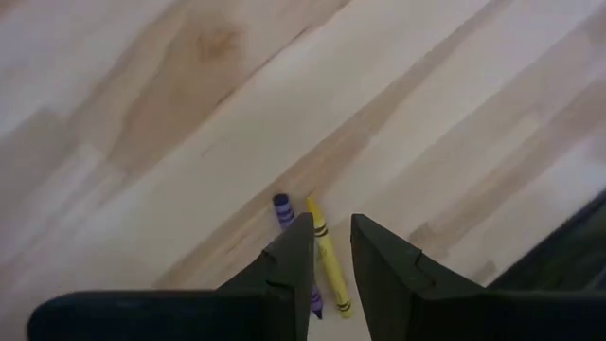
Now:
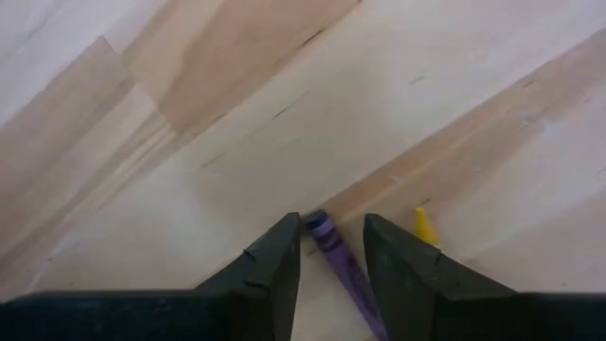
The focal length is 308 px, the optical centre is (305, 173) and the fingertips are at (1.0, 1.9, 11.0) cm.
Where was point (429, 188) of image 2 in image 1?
[313, 182]
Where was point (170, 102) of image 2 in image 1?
[117, 152]
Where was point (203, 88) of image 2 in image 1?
[143, 139]
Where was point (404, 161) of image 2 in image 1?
[296, 168]
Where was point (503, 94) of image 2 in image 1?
[350, 120]
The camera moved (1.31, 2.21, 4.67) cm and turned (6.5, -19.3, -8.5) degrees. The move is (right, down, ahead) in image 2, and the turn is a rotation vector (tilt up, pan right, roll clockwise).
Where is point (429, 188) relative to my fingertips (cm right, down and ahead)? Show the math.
Same point in image 1: (313, 182)
Lens distortion: small
Without the rotation = (313, 182) rotated by (-6.5, 19.3, 8.5) degrees = (418, 229)
Disparity in y = 229 - 188 = 41 px
Pixels from centre = 229 - 173 = 56 px
Depth = (focal length × move down - pixels from centre × move ahead) / disparity = (308 × 2.21 - 56 × 4.67) / 41 = (680.68 - 261.52) / 41 = 419.16 / 41 = 10.2 cm
Right of the camera = (x - centre x) × depth / focal length = (429 - 305) × 10.2 / 308 = 4.1 cm
Down from the camera = (y - centre y) × depth / focal length = (188 - 173) × 10.2 / 308 = 0.5 cm
From the fingertips = (right, down, depth) - fingertips = (4.1, 0.5, 10.2) - (1.0, 1.9, 11.0) = (3.1, -1.4, -0.8) cm
Between the fingers? maybe
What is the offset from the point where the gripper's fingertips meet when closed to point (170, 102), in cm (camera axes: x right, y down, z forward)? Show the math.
Same point in image 1: (117, 152)
Lens distortion: small
Without the rotation = (117, 152) rotated by (-6.5, 19.3, 8.5) degrees = (241, 171)
Disparity in x = 241 - 170 = 71 px
Pixels from centre = 241 - 305 = -64 px
Depth = (focal length × move right - pixels from centre × move ahead) / disparity = (308 × 1.31 - (-64) × 4.67) / 71 = (403.48 - (-298.88)) / 71 = 702.36 / 71 = 9.9 cm
Right of the camera = (x - centre x) × depth / focal length = (170 - 305) × 9.9 / 308 = -4.3 cm
Down from the camera = (y - centre y) × depth / focal length = (102 - 173) × 9.9 / 308 = -2.3 cm
From the fingertips = (right, down, depth) - fingertips = (-4.3, -2.3, 9.9) - (1.0, 1.9, 11.0) = (-5.3, -4.2, -1.1) cm
Between the fingers? no
